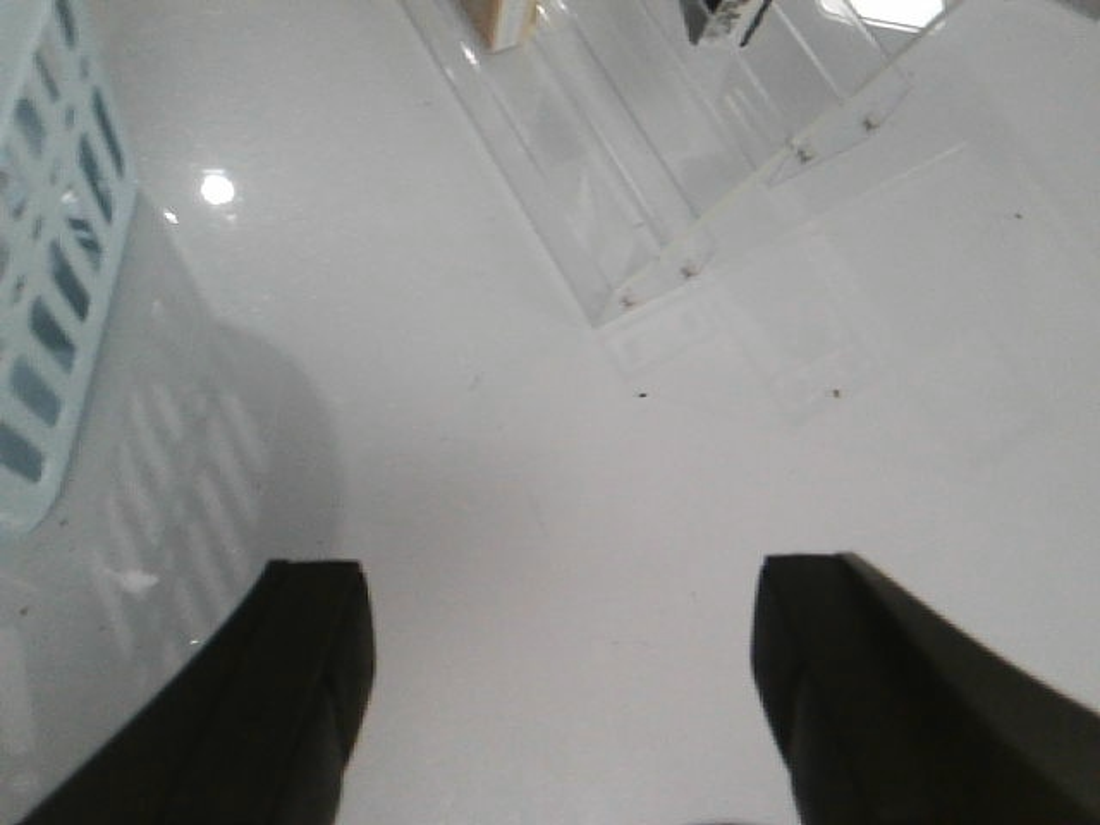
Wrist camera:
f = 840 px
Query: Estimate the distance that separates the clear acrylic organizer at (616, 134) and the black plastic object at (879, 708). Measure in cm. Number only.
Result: 35.4
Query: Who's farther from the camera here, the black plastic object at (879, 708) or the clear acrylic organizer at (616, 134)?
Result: clear acrylic organizer
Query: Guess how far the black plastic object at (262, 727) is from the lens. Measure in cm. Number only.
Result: 8.1
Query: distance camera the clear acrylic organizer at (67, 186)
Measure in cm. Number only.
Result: 26.4
